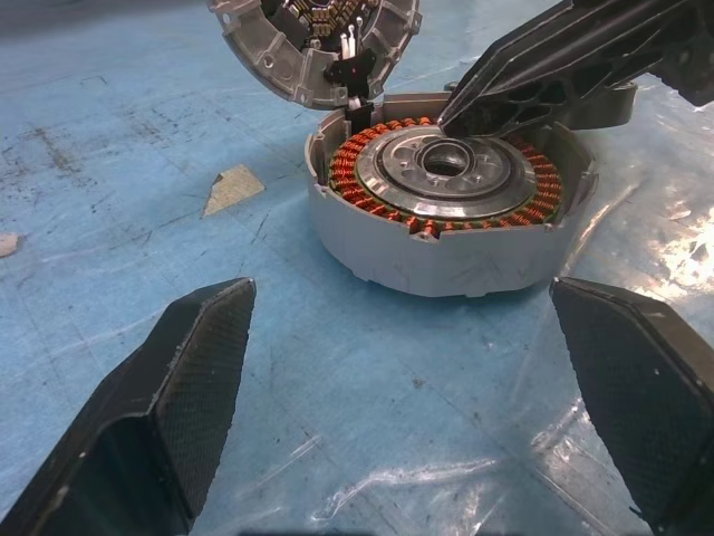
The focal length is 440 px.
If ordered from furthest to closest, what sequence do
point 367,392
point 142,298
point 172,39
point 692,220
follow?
point 172,39, point 692,220, point 142,298, point 367,392

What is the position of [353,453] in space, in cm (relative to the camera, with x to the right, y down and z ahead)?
(-0.1, 4.4, 10.4)

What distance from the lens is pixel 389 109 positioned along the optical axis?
0.567 ft

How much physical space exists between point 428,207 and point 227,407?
3.03 inches

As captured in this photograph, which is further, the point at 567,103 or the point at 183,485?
the point at 567,103

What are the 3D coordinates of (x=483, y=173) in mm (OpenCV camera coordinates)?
(40, -30, 140)

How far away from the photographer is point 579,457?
0.103m

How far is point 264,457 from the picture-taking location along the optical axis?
0.340 feet

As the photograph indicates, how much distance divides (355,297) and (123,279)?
0.078 m

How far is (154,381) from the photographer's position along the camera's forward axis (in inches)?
2.48

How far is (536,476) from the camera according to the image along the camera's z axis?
101mm

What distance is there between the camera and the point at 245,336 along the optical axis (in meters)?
0.100

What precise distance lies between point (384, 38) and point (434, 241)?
9.9 centimetres

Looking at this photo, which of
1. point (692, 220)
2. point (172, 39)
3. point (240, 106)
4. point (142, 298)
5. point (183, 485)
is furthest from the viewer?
point (172, 39)

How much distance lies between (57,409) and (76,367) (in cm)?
1.3

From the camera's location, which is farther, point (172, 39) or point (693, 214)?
point (172, 39)

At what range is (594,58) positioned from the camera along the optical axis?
12.1cm

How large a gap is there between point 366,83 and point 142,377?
0.137m

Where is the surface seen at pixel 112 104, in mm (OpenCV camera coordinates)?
(-136, -91, 240)

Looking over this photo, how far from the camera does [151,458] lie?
61mm

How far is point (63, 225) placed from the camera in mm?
167

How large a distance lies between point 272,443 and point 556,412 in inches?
2.82

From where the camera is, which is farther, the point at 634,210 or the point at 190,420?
the point at 634,210
